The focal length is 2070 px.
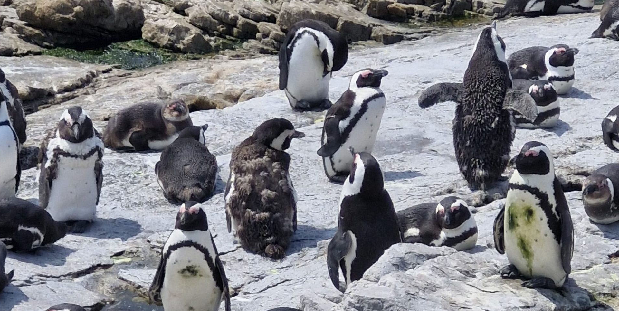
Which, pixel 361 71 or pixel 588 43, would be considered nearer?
pixel 361 71

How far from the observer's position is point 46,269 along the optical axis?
52.0 ft

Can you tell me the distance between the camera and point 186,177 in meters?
18.8

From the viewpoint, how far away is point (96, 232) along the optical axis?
17.9 meters

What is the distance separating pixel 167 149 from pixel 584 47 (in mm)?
8569

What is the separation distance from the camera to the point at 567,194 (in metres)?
17.0

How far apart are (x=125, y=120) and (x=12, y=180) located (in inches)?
88.5

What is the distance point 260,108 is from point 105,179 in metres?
3.90

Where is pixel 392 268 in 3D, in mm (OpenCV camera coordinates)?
(498, 675, 12359)

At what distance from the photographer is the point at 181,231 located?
14.2 metres

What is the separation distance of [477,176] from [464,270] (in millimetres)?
5594

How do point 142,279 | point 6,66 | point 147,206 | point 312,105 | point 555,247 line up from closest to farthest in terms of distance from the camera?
point 555,247 < point 142,279 < point 147,206 < point 312,105 < point 6,66

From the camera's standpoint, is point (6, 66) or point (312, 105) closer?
point (312, 105)

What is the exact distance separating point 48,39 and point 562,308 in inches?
854

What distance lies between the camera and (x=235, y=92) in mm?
26641

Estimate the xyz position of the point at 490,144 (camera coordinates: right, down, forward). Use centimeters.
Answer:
(155, -10, 1770)

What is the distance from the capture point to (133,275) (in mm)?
15750

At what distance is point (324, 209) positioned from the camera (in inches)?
718

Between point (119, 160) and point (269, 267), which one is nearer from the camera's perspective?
point (269, 267)

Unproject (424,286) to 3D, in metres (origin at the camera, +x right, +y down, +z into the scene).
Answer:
(0.64, 0.73, 11.50)

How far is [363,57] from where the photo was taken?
28313mm

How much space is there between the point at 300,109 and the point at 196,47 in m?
8.85

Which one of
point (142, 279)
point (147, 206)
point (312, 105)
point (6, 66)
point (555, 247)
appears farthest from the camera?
point (6, 66)
